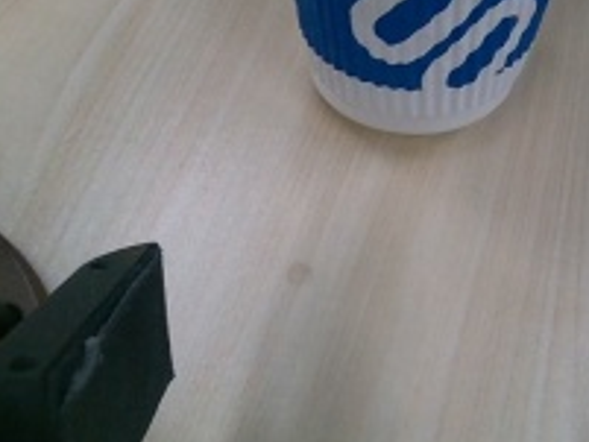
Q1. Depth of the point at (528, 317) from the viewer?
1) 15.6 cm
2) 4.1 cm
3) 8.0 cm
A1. 1

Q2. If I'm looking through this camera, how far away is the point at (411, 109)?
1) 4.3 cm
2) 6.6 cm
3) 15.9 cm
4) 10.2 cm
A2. 3

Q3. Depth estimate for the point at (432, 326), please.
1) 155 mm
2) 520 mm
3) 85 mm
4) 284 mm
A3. 1

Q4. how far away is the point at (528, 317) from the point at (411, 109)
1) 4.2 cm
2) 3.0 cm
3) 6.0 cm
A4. 3

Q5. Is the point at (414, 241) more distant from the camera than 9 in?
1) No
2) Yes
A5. 1

